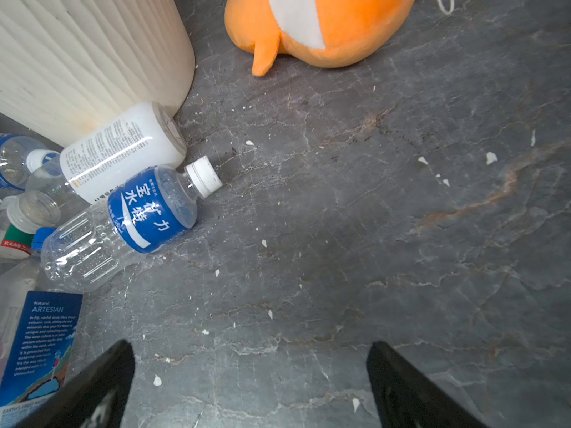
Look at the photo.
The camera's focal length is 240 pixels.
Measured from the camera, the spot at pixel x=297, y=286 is 20.3 cm away.
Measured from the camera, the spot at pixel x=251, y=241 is 22.0 cm away.
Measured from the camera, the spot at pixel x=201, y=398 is 18.4 cm away.
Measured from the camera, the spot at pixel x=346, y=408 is 17.4 cm away.
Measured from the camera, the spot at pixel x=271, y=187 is 23.5 cm away.
